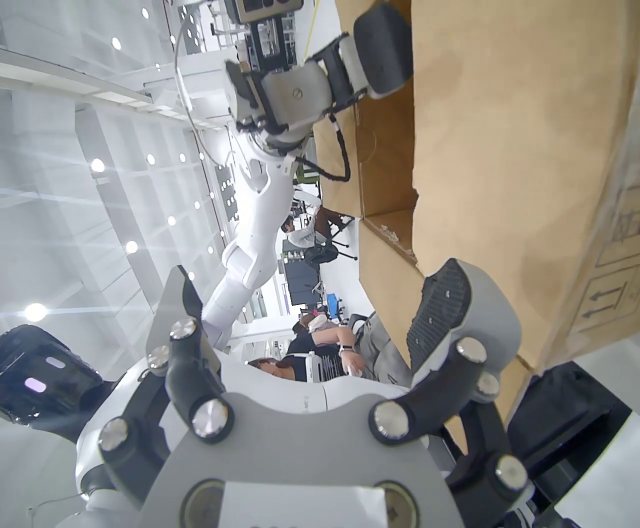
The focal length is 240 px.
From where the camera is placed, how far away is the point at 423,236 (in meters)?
0.190

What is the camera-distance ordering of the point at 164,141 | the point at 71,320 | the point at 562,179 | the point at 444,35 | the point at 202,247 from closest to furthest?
the point at 562,179, the point at 444,35, the point at 71,320, the point at 164,141, the point at 202,247

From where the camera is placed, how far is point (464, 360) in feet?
0.212

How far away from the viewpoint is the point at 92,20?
345.5 centimetres

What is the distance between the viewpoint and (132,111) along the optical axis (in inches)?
184.60

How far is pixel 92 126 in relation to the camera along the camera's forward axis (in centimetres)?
387.0

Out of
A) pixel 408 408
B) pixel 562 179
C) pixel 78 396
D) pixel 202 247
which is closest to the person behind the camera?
pixel 408 408

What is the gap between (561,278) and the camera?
92mm

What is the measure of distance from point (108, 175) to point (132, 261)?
1.641 m

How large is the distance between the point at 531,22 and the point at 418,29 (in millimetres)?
86

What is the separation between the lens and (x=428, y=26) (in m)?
0.133

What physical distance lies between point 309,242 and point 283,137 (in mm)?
3052

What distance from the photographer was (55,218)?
3.329m

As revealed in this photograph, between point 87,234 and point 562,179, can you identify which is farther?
point 87,234

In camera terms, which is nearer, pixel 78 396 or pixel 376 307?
pixel 376 307

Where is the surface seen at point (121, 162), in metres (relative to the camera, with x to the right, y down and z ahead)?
(-3.672, -1.791, 4.405)

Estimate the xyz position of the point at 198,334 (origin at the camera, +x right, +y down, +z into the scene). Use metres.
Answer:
(-0.041, 0.028, 0.084)

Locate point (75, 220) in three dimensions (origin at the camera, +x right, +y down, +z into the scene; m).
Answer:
(-3.792, -0.562, 3.610)

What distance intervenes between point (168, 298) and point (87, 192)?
5361 mm

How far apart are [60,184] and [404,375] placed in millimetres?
5154

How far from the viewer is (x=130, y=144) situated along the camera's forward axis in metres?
4.607

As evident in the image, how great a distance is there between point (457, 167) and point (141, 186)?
6062 millimetres
